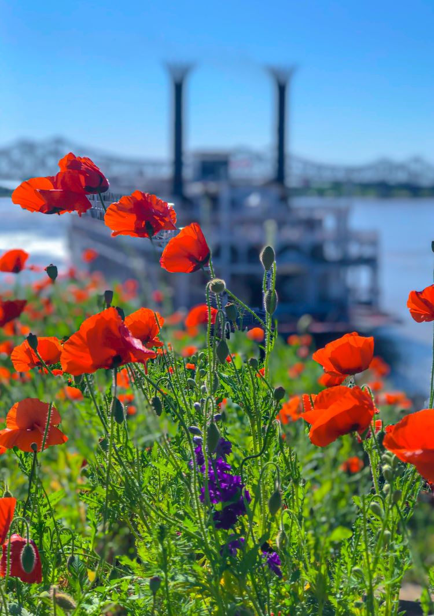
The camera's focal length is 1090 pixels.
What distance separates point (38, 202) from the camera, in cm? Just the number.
100.5

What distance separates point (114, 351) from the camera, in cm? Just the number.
97.6

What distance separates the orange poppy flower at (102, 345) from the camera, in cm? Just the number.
97.5

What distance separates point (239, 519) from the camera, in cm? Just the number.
99.3

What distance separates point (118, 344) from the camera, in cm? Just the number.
97.5

